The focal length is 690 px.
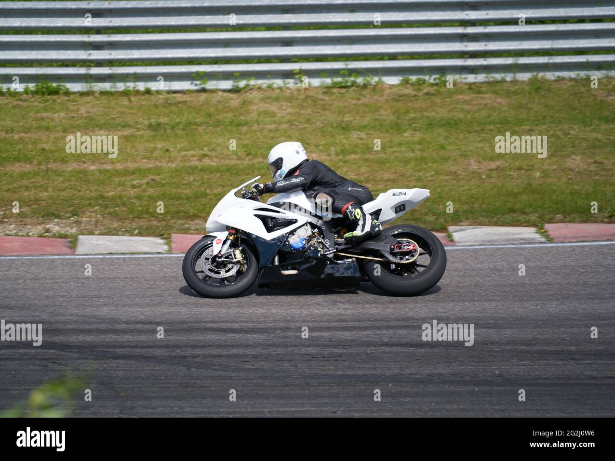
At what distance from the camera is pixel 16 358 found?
16.8ft

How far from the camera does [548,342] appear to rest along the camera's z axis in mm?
5243

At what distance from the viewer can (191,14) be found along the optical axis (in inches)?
473

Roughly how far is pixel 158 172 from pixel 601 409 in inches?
298

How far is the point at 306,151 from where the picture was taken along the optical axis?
10.8 meters

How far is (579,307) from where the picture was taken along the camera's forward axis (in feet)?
19.7

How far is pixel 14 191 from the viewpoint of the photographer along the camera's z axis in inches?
381

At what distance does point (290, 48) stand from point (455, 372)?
847 cm

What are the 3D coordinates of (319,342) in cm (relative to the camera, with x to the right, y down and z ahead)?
(10, 87, 532)

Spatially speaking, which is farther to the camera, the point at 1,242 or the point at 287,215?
the point at 1,242

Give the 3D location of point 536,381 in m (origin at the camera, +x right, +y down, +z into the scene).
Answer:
(1.52, 1.00, 4.55)

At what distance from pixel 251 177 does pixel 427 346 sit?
5317 mm

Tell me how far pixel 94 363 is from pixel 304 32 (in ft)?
27.4

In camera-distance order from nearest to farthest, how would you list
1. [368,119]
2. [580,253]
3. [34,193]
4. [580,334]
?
[580,334] → [580,253] → [34,193] → [368,119]

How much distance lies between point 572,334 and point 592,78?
327 inches

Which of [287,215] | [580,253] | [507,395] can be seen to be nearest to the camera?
[507,395]

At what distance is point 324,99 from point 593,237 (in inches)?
219

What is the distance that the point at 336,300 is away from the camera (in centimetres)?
640

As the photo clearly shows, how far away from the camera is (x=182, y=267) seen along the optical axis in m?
6.35

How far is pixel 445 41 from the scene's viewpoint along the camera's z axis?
12.1 meters

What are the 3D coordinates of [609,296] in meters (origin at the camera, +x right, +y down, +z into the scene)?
(2.75, 0.60, 6.26)

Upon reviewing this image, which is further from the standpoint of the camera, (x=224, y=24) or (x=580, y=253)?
(x=224, y=24)

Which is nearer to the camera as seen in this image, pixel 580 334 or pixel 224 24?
pixel 580 334
